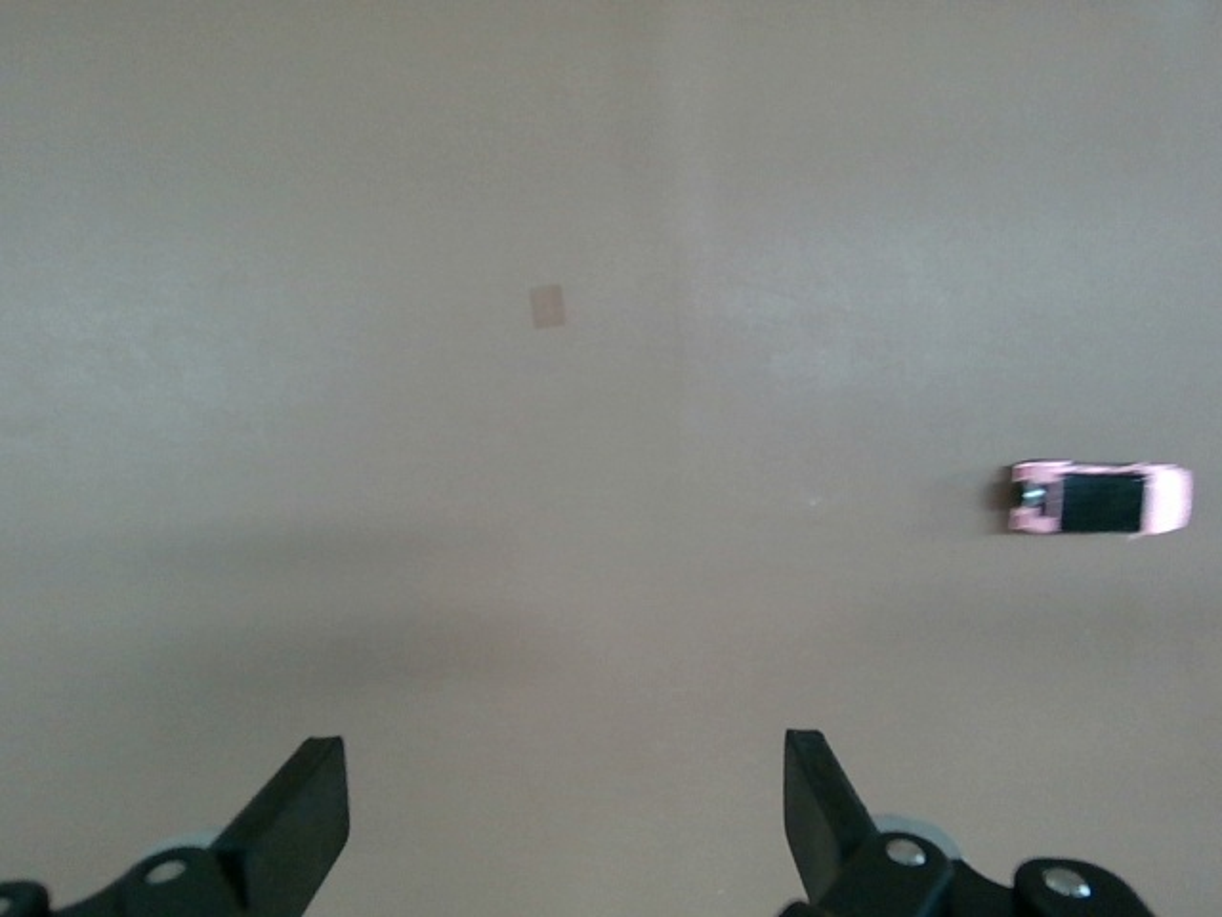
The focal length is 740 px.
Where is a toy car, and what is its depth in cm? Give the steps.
Location: (1058, 495)
Edge pixels: (1100, 531), (1101, 464)
Size in pixels = √((1101 - 1100)² + (531 - 464)²) = 67 px
True size ≈ 5.1 cm
Depth = focal length · true size / size in pixels = 740 · 5.1 / 67 = 56.3 cm
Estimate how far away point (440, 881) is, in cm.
57.3
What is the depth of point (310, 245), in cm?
52.7
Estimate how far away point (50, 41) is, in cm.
50.7
